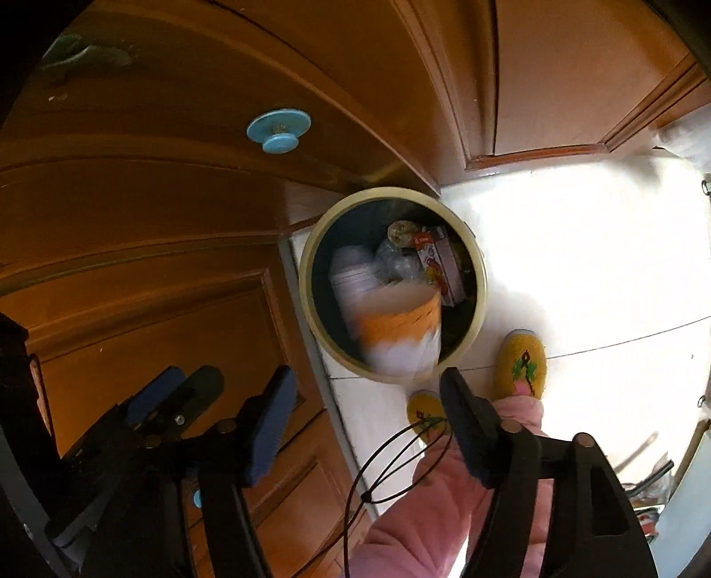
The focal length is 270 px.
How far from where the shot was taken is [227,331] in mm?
474

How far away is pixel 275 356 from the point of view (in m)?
0.578

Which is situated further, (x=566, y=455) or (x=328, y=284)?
(x=328, y=284)

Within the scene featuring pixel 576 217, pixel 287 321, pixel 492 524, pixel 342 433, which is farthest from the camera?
pixel 342 433

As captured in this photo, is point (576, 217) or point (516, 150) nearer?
point (516, 150)

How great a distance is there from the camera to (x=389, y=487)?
735 mm

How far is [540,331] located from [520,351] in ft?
0.230

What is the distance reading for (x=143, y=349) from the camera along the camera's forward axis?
31.4 centimetres

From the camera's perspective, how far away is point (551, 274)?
45.4 cm

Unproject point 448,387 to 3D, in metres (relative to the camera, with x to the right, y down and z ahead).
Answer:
(0.035, 0.032, 0.106)

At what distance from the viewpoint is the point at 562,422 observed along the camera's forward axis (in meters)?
0.490

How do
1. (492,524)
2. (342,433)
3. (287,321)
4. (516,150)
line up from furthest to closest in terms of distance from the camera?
(342,433) > (287,321) > (516,150) > (492,524)

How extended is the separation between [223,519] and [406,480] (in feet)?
2.684

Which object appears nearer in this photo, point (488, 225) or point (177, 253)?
point (177, 253)

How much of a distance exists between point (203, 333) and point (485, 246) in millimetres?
550

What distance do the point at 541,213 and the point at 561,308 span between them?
195 millimetres

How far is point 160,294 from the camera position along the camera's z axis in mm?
349

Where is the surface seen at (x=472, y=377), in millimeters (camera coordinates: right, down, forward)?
(242, 152, 570)

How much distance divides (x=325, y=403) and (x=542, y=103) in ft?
2.501

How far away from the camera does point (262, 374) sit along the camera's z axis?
0.535 meters

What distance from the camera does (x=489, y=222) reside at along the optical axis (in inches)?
19.15

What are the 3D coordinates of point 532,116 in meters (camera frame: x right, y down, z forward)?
(0.190, -0.215, 0.210)

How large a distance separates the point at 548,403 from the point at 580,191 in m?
0.459
